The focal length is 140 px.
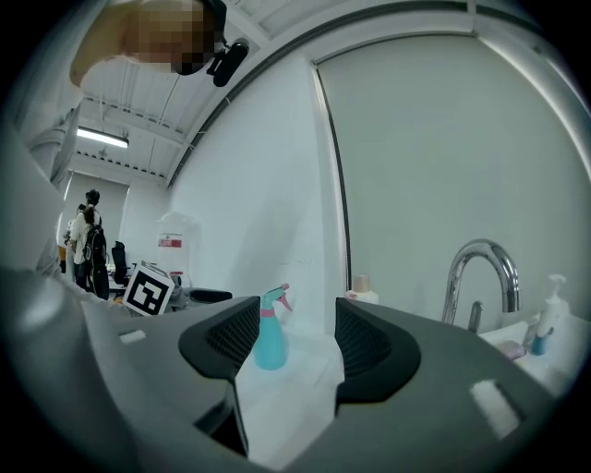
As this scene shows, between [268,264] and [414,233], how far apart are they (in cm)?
48.1

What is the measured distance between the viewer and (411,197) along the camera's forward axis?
1.206ft

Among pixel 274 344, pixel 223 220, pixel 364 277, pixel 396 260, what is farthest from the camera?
pixel 223 220

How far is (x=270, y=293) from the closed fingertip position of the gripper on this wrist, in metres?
0.211

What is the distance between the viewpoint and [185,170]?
6.064 feet

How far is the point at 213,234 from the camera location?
0.736 m

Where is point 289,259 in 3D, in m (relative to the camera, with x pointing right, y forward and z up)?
(-0.020, 0.414, -0.078)

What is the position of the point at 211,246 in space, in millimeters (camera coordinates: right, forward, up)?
(-496, 738, -77)

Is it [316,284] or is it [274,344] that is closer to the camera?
[274,344]

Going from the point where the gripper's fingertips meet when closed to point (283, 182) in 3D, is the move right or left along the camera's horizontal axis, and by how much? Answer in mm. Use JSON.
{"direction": "left", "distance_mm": 35}

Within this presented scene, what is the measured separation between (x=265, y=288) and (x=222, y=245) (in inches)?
14.39

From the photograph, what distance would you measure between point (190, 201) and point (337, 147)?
4.594 ft

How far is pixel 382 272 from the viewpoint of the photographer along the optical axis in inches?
15.34

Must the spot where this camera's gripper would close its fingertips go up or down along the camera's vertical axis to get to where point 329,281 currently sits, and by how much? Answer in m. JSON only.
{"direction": "down", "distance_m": 0.073}

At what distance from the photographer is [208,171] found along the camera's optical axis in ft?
3.282

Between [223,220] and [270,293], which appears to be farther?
[223,220]

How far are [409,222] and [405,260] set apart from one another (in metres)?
0.118

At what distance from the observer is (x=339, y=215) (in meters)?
0.486

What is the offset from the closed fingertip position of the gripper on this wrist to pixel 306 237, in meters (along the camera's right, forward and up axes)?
(0.035, 0.283, 0.040)

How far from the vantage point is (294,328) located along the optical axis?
1.201ft

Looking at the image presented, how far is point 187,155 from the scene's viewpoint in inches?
76.76

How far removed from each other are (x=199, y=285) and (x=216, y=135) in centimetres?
137.6

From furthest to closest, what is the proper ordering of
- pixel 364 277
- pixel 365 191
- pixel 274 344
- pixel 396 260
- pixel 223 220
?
pixel 223 220, pixel 365 191, pixel 396 260, pixel 274 344, pixel 364 277

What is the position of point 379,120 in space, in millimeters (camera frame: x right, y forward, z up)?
(353, 444, 479)

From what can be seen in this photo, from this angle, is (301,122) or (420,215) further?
(301,122)

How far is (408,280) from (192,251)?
1.277 meters

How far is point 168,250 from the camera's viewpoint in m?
0.799
